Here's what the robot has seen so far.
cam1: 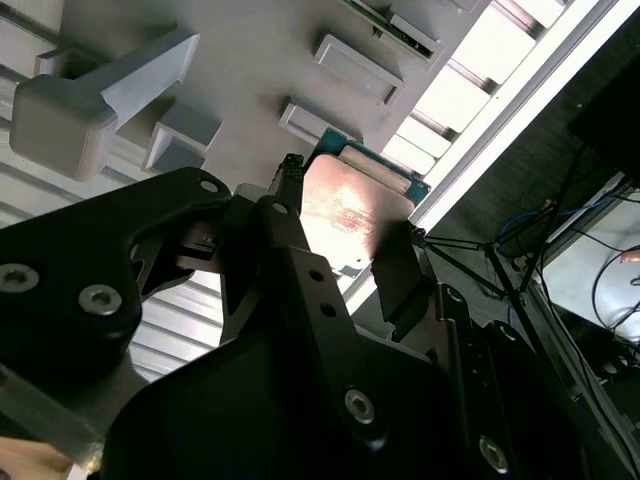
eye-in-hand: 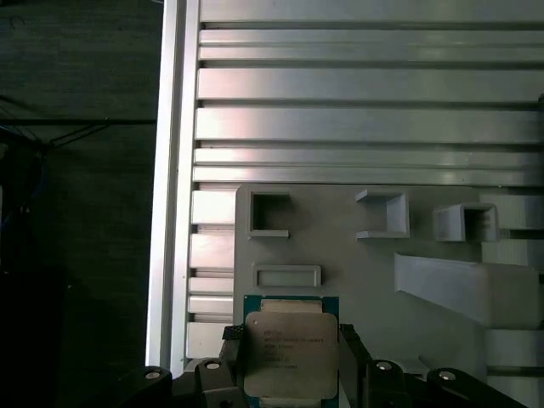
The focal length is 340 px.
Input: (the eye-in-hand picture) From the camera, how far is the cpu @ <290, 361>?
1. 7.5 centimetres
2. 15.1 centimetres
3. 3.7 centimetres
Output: 2
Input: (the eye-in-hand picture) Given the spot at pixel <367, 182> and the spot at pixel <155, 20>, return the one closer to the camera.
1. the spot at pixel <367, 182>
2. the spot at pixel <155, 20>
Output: 1
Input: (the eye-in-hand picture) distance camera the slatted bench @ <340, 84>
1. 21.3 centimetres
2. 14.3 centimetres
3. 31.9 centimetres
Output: 3
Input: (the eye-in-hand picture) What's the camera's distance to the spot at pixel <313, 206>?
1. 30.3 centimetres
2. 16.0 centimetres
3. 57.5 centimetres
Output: 1
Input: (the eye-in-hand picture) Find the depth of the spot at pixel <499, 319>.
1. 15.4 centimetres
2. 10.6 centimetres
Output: 1
